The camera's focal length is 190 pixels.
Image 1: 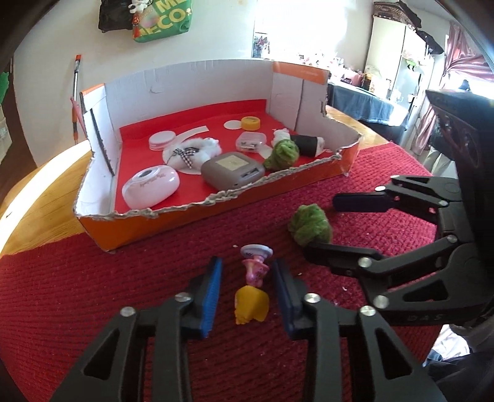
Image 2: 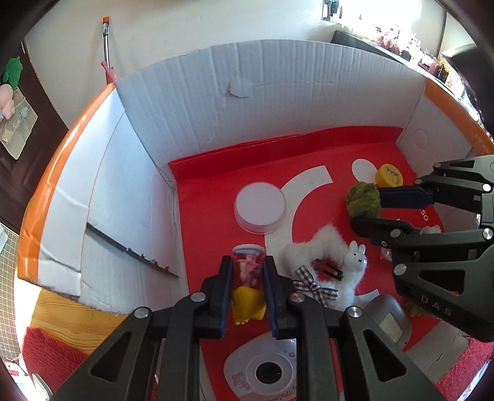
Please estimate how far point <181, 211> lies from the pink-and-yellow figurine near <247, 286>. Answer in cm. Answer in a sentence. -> The distance separating point <181, 211> and the pink-and-yellow figurine near <247, 286> is roughly 8.6 centimeters.
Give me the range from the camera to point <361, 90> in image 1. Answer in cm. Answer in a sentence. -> The distance from the camera to point <361, 90> in image 1 is 89.1 centimeters.
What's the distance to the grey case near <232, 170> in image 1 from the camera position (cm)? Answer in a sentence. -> The picture puts the grey case near <232, 170> in image 1 at a depth of 15.7 centimeters.
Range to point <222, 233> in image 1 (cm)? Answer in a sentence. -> Looking through the camera, point <222, 233> in image 1 is about 14.4 centimeters away.
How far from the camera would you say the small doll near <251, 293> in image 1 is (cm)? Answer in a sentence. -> The small doll near <251, 293> in image 1 lies at roughly 10.2 centimeters from the camera.
